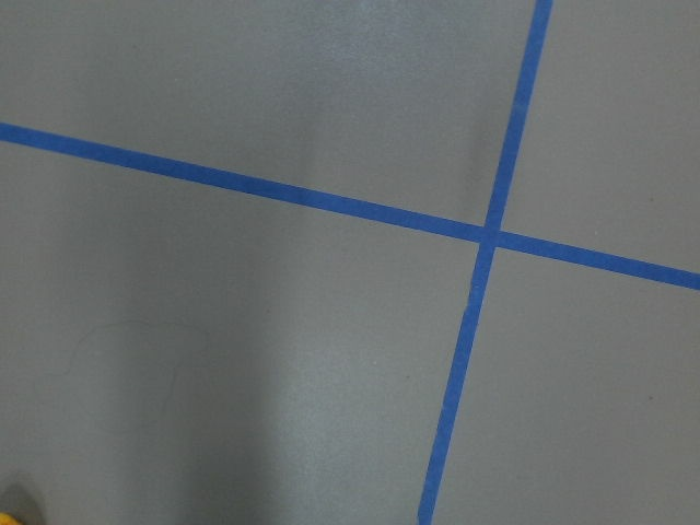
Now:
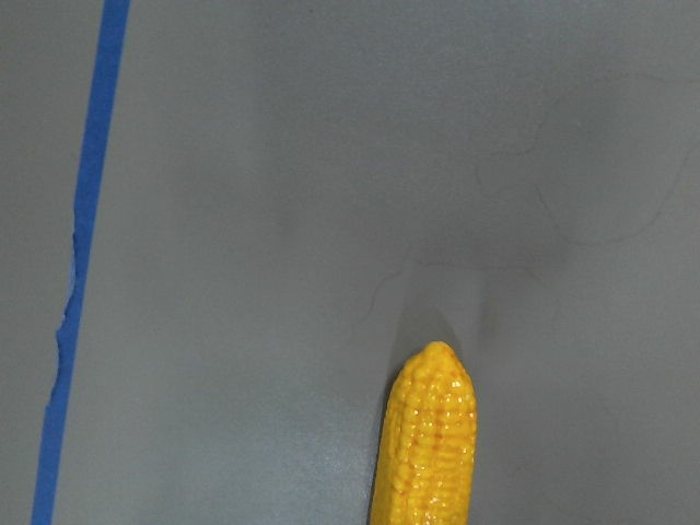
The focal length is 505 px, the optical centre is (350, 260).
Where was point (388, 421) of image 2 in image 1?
out of view
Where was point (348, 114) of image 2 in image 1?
out of view
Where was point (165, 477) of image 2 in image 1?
out of view
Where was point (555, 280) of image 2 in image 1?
[100, 459]
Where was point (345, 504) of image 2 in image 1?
out of view
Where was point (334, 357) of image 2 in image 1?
out of view
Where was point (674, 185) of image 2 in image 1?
[171, 390]
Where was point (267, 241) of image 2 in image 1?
out of view
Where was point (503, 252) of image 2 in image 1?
[60, 442]
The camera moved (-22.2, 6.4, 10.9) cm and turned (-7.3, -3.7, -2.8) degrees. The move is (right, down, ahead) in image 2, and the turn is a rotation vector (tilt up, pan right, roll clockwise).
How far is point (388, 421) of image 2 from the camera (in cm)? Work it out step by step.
Match in image 1: out of view, so can't triangulate
Depth by eye ≈ 20.8 cm
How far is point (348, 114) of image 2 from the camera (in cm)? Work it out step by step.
Match in image 1: out of view, so can't triangulate
Depth by eye ≈ 20.4 cm
